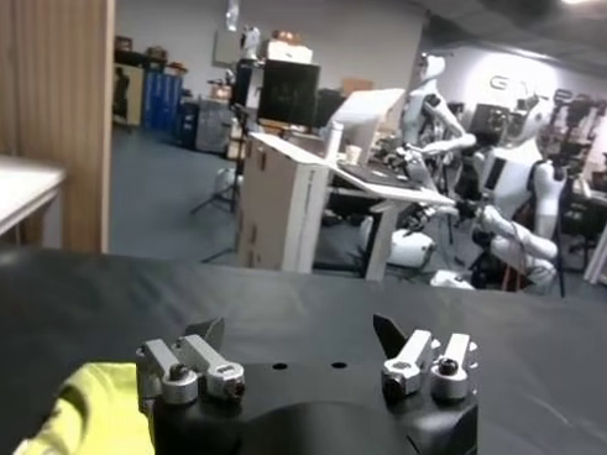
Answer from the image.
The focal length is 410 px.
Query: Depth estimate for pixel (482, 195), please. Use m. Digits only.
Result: 1.981
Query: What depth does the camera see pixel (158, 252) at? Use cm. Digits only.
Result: 261.1
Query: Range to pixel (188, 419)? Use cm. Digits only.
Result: 13.8
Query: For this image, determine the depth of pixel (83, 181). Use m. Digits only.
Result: 1.041
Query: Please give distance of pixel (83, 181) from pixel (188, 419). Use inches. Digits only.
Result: 42.1
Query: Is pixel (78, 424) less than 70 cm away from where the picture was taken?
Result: Yes
